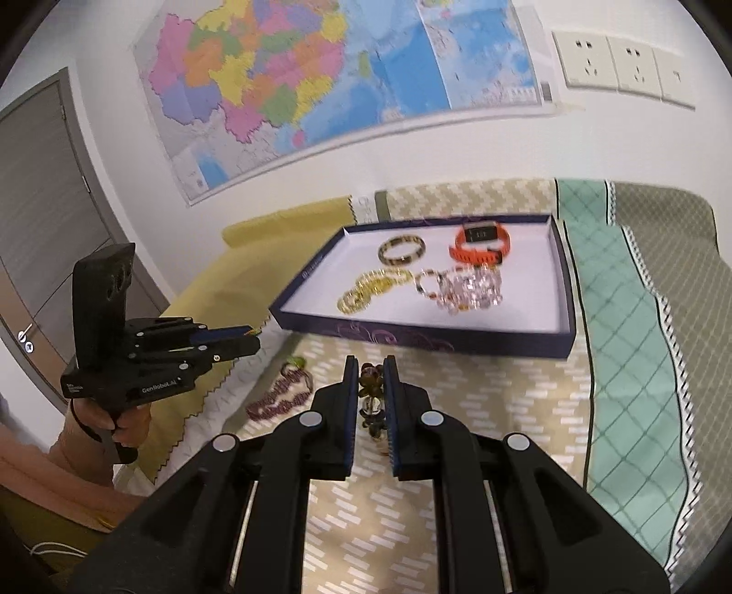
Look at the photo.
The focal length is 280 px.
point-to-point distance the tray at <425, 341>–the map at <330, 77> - 16.7 in.
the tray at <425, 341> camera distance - 8.9 in.
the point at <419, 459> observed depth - 2.5 in.
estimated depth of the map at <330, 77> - 14.0 in.
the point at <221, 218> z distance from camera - 27.7 in.
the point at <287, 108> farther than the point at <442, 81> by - 4.5 in.
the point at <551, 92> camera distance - 9.7 in.
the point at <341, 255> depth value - 16.1 in.
